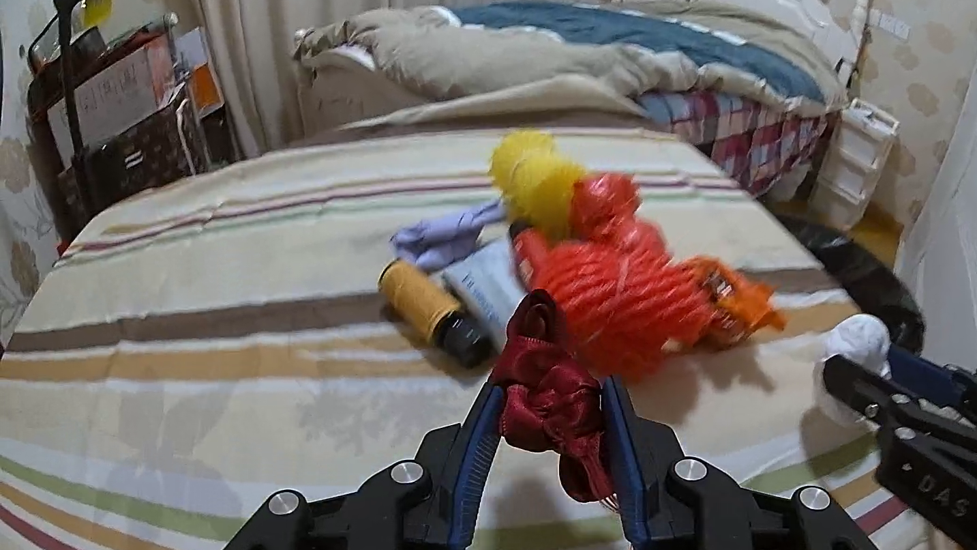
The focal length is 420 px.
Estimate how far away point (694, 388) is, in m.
0.195
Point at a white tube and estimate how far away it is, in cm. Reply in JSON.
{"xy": [484, 291], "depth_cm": 20.7}
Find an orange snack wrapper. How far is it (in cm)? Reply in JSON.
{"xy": [733, 301], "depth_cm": 19.6}
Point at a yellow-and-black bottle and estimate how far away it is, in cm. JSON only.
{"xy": [429, 312], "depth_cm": 19.6}
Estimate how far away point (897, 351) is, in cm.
15.5
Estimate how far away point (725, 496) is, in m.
0.064
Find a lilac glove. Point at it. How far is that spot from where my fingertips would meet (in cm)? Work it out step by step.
Where the fingertips would meet: pixel (547, 398), depth ~ 13.1 cm
Lilac glove: pixel (444, 236), depth ~ 24.9 cm
Ahead = object depth - fingertip depth = 24.9 - 13.1 = 11.8 cm
Right of the fingertips ~ -6.3 cm
Down from the fingertips ~ -6.7 cm
Distance = sqrt(ahead**2 + right**2 + down**2) = sqrt(11.8**2 + (-6.3)**2 + (-6.7)**2) = 15.0 cm
